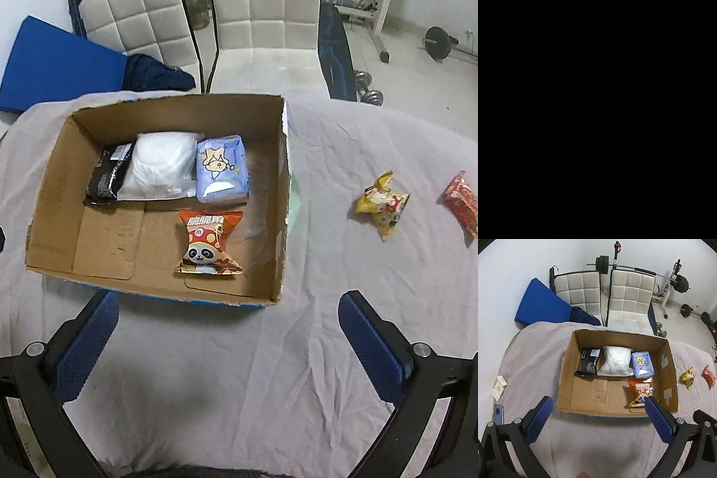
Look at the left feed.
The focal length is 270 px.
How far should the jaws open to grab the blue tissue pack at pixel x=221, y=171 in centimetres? 7.1 cm
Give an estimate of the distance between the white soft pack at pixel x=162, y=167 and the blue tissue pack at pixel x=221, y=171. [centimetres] 8.0 cm
